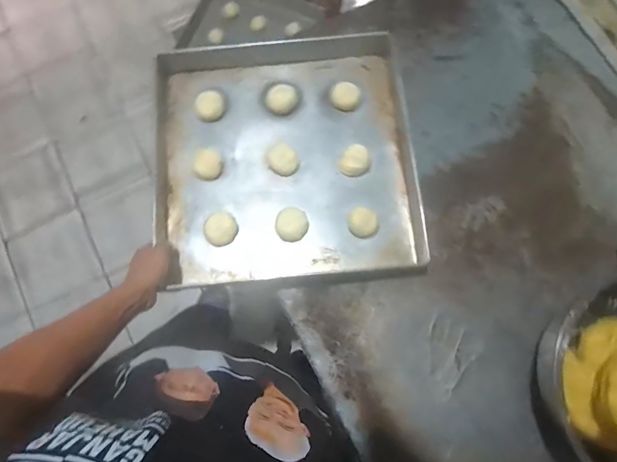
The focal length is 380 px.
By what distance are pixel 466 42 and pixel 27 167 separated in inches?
64.81

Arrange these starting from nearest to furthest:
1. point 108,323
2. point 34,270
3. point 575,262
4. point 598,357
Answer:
point 108,323, point 598,357, point 575,262, point 34,270

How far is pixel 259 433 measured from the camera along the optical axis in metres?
0.307

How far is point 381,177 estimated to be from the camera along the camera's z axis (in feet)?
2.419

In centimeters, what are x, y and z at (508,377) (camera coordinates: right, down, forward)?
(34.9, 25.7, 66.3)

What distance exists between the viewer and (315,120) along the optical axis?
2.499ft

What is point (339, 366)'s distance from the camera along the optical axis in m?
0.667

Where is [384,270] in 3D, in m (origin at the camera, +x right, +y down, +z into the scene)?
(0.139, 0.072, 0.695)

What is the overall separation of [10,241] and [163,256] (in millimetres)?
1285

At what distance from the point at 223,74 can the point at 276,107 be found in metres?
0.141

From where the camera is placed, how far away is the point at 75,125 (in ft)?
5.214

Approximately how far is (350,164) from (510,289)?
1.209 feet

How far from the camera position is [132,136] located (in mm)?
1601

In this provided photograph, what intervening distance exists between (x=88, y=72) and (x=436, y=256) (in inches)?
66.92

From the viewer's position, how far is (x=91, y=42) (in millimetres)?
1679

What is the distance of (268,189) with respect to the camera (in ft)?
2.401

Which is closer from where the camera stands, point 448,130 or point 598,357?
point 598,357

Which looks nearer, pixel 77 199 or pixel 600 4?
pixel 77 199

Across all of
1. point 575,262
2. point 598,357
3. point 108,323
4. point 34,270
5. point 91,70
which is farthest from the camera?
point 91,70

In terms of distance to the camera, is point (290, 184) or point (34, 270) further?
point (34, 270)

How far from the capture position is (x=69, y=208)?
1.494m

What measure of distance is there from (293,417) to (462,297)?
44.9cm

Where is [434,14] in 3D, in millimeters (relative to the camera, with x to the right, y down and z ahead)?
(266, -457, 802)
